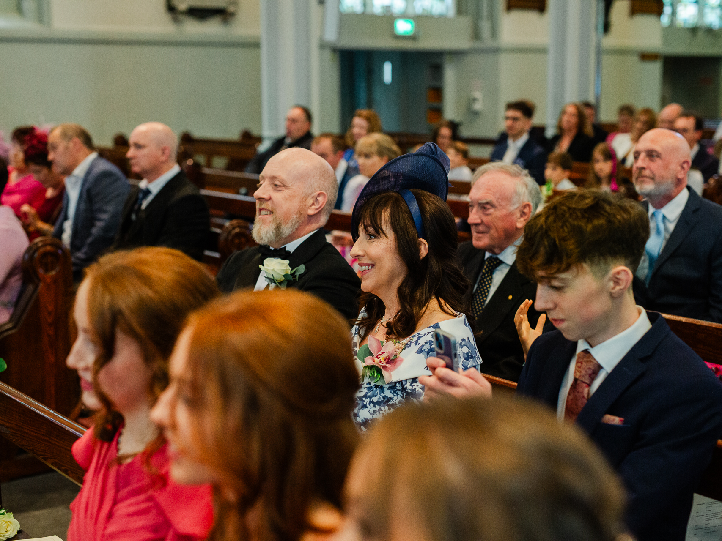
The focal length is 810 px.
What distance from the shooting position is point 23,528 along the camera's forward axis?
11.0ft

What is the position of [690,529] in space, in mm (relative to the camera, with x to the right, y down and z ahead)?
(723, 570, 1772)

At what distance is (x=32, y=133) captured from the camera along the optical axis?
226 inches

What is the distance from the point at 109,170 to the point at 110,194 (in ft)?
0.57

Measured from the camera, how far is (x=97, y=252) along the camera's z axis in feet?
16.9

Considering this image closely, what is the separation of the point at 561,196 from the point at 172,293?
89 centimetres

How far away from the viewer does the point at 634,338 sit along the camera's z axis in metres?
1.68

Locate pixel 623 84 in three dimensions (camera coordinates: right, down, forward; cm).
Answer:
(488, -347, 1503)

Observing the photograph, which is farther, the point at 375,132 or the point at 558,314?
the point at 375,132

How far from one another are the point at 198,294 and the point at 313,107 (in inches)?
398

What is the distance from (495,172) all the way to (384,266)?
1.23m

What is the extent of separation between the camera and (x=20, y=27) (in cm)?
1010

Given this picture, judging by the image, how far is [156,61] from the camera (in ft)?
36.6

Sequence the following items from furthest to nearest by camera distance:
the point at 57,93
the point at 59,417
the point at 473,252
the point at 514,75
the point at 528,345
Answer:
1. the point at 514,75
2. the point at 57,93
3. the point at 473,252
4. the point at 528,345
5. the point at 59,417

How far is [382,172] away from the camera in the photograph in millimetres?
2381

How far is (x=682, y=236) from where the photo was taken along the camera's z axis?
3565 millimetres

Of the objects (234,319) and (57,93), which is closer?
(234,319)

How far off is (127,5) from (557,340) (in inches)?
403

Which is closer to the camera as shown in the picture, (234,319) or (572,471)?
(572,471)

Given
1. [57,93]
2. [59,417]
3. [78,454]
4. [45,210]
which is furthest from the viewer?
[57,93]

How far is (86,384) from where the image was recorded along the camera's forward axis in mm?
1550

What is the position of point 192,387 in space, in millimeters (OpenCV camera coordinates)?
(-214, 149, 1024)

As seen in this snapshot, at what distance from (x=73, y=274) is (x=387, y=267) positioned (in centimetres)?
329
